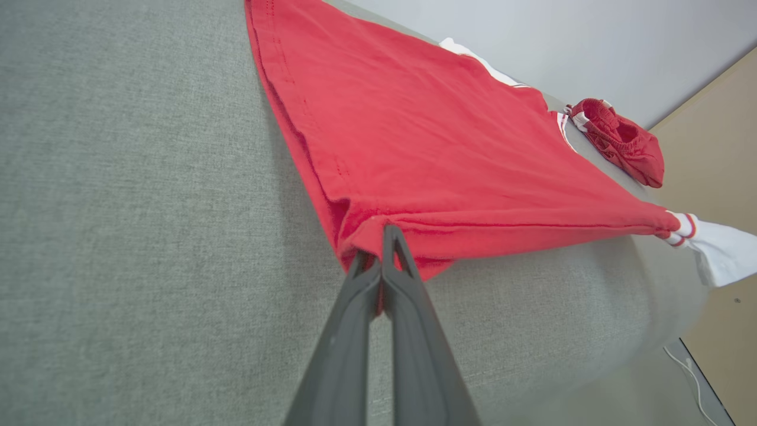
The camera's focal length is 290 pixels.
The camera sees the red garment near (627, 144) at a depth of 0.421 m.
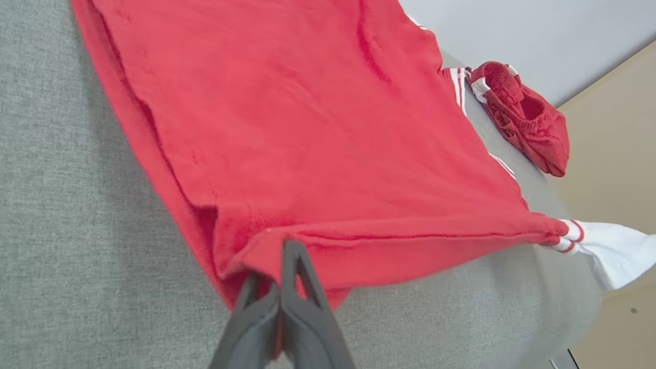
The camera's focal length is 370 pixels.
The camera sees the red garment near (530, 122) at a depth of 0.460 m.
